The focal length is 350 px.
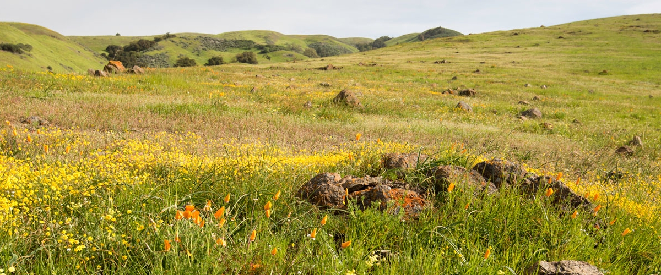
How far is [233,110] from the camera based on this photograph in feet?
34.2

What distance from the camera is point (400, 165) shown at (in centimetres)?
455

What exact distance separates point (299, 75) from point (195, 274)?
94.0 ft

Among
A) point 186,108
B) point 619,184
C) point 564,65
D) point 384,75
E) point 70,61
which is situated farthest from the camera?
point 70,61

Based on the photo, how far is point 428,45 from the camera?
73.2 metres

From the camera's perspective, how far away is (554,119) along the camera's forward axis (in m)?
14.9

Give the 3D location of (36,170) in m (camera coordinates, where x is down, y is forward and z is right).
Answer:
(0.37, 3.96, -3.32)

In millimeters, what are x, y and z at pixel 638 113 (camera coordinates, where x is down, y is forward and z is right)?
(-1158, 16953, 14893)

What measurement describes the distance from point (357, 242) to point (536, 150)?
23.3 ft

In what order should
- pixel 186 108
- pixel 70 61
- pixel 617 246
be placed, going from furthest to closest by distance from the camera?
pixel 70 61, pixel 186 108, pixel 617 246

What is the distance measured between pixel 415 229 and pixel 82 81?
14.0m

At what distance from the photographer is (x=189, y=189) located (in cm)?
376

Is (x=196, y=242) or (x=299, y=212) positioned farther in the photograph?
(x=299, y=212)

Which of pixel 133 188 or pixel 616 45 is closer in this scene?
pixel 133 188

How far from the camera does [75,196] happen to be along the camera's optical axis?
10.6 feet

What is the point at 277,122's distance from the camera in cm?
922

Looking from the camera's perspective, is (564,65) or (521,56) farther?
(521,56)

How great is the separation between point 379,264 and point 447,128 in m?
8.74

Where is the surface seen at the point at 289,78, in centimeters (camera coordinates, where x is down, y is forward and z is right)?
(-431, 2575, -301)

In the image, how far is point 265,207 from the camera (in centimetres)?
216

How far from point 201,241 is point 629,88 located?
1417 inches

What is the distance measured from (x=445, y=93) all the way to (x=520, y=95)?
15.3 ft

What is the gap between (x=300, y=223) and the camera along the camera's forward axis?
3.21 meters
